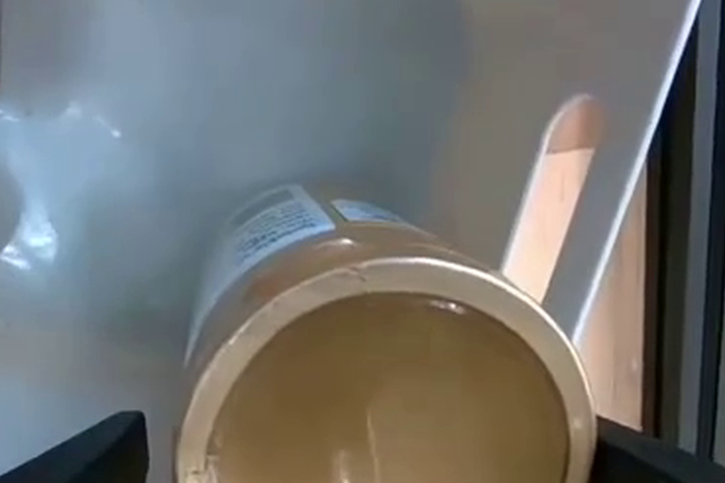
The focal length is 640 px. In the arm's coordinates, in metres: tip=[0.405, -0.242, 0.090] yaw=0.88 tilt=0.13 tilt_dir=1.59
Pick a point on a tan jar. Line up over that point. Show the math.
Tan jar: pixel (390, 429)
Spot straight below the gripper: (362, 443)
Offset right in the image ~ 0.000 m
Offset up in the image ~ 0.011 m
Image right, in the arm's axes = (cos(yaw), sin(yaw)) = (cos(0.88), sin(0.88)) = (0.637, 0.771)
Image up, in the arm's axes = (-sin(yaw), cos(yaw)) = (-0.771, 0.637)
Move = offset right * image right + offset up * image up = 0.000 * (0.637, 0.771) + 0.011 * (-0.771, 0.637) = (-0.008, 0.007) m
Target = tip + move = (0.405, -0.242) + (-0.008, 0.007) = (0.397, -0.235) m
Length of the move = sqrt((-0.008)**2 + 0.007**2) = 0.011 m
Already lined up (within 0.02 m)? 0.011 < 0.02, so yes
